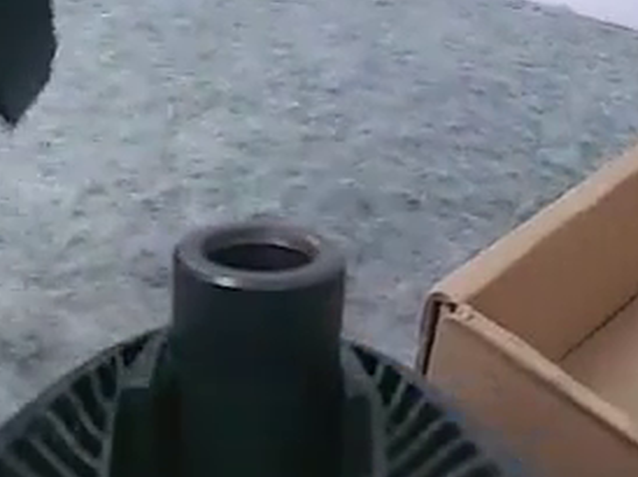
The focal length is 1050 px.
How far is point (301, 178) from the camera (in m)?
0.301
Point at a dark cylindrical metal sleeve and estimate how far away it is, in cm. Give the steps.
Location: (259, 287)
Edges: (176, 400), (339, 404)
Size in pixels = √((339 − 176)² + (404 − 400)²) = 163 px
True size ≈ 1.7 cm
Depth = focal length × true size ÷ size in pixels = 1050 × 1.7 ÷ 163 = 11.0 cm
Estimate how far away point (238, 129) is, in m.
0.325
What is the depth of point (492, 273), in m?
0.187
